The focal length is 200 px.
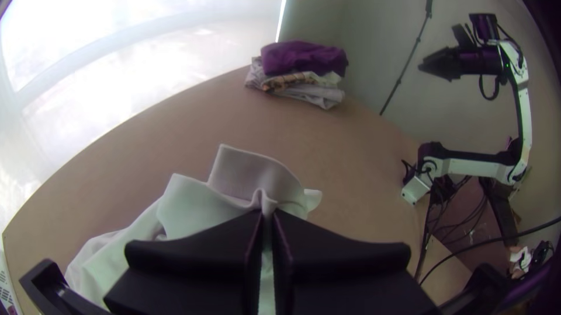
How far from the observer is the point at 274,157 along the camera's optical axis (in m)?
0.424

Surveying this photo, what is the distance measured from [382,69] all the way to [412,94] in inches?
14.01

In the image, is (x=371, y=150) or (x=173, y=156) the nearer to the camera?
(x=173, y=156)

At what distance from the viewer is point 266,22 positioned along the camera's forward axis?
0.864 m

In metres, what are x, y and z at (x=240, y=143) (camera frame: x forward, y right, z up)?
(0.434, -0.056, 0.040)

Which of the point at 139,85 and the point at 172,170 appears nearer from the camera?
the point at 172,170

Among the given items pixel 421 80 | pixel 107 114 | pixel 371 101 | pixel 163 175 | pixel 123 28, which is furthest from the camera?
pixel 371 101

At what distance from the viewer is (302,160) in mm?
428

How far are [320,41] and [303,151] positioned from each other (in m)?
1.350

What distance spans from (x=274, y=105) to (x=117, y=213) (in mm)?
464

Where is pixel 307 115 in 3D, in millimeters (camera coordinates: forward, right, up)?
(540, 113, 127)

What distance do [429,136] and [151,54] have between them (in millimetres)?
2108

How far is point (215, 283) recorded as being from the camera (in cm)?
3.9

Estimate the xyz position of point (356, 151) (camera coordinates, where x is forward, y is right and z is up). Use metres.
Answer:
(0.478, 0.229, 0.026)

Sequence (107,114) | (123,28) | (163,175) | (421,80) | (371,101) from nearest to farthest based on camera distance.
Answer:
(163,175) < (123,28) < (107,114) < (421,80) < (371,101)

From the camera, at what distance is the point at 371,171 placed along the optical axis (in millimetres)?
441

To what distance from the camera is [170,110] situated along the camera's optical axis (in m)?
0.475

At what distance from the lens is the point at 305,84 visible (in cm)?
56.6

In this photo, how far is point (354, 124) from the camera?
0.554 metres

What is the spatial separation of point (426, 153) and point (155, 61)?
34.01 inches

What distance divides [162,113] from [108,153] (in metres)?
0.176

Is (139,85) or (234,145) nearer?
(234,145)

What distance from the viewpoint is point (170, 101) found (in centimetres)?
50.1
